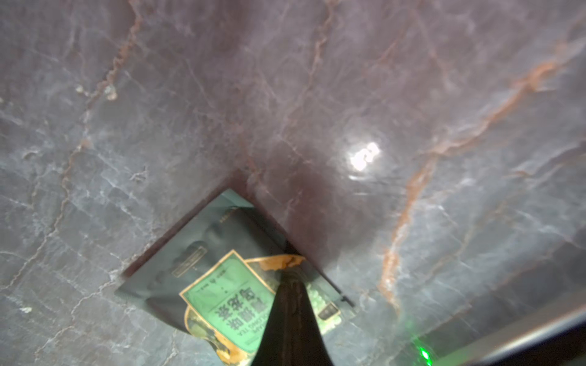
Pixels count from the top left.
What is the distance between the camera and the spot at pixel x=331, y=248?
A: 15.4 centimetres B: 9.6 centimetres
B

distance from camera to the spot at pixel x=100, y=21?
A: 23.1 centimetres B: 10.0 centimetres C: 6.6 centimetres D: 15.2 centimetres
C

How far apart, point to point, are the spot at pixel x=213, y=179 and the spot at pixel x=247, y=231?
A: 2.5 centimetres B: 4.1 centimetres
A

